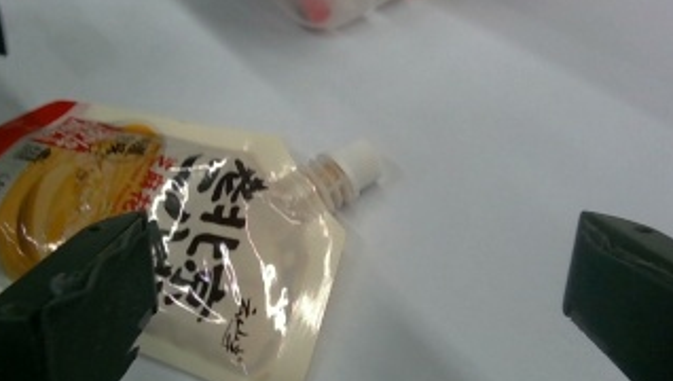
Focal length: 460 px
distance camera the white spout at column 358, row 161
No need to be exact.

17 cm

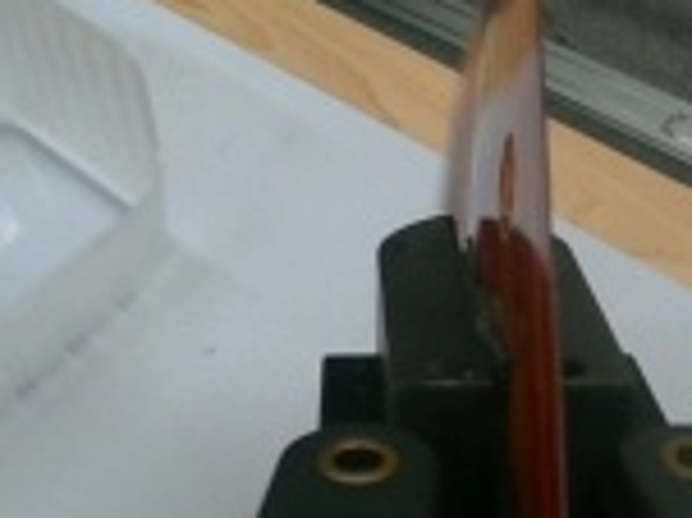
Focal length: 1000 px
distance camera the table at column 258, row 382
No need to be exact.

37 cm

